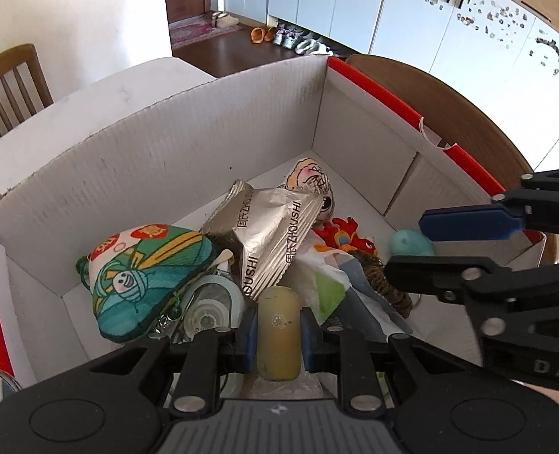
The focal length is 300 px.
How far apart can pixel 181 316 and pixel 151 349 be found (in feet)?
0.24

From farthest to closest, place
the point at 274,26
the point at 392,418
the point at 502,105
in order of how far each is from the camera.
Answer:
the point at 274,26
the point at 502,105
the point at 392,418

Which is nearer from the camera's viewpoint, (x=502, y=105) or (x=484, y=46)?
(x=484, y=46)

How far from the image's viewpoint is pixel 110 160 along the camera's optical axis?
16.4cm

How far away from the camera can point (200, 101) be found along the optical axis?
0.590ft

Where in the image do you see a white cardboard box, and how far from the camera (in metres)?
(185, 153), 0.203 metres

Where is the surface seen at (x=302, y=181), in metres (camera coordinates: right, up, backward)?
(0.017, 0.034, -0.224)

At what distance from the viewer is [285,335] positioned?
14.0 centimetres

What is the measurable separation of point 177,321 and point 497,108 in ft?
5.83

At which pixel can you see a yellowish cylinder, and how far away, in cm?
(279, 333), 14.0 cm

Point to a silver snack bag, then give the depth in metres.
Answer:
(273, 233), 0.186 metres

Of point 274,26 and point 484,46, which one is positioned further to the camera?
point 274,26

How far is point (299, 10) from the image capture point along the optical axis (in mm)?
1811

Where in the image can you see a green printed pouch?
(145,273)

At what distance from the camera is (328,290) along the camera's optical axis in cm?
16.1

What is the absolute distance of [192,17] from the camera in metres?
2.37

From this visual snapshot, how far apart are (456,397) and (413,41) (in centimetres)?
187.9

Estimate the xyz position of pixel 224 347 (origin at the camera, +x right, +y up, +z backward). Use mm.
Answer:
(-20, -44, -103)

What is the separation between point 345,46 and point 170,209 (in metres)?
2.08

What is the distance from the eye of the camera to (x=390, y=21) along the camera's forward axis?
1393 mm

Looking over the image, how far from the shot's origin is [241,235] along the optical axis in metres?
0.18
